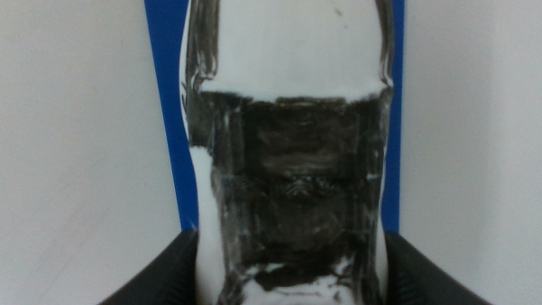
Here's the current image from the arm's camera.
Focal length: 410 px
[INFO] viewer distance to the spot at pixel (509, 229): 19.6 cm
[INFO] the spot at pixel (449, 200) to the spot at pixel (464, 242) dist: 2.4 cm
[INFO] the spot at pixel (103, 39) vs the spot at pixel (464, 242) nearer: the spot at pixel (103, 39)
[INFO] true distance the spot at pixel (142, 197) to the spot at pixel (472, 194): 15.2 cm
